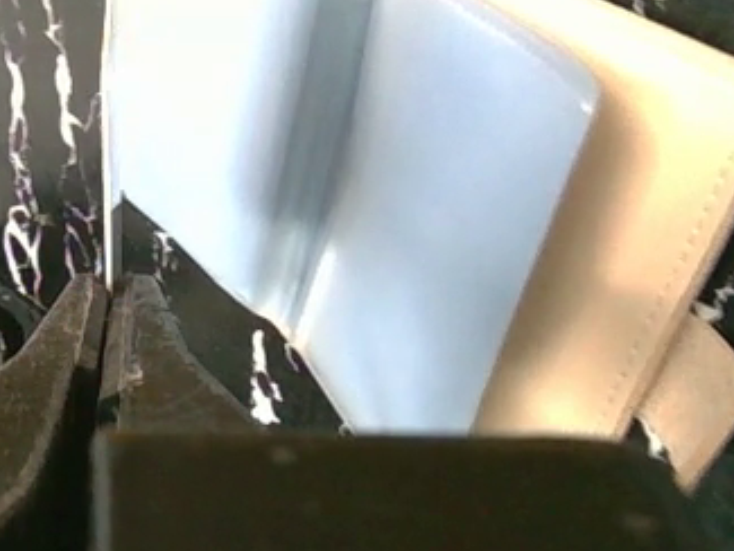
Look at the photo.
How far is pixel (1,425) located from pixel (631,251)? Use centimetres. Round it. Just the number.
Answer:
11
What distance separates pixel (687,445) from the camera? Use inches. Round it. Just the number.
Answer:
7
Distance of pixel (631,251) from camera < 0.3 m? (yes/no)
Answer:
Yes
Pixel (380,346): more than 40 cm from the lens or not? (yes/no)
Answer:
No
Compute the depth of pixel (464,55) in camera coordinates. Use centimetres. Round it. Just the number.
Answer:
17
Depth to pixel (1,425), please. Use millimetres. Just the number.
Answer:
83
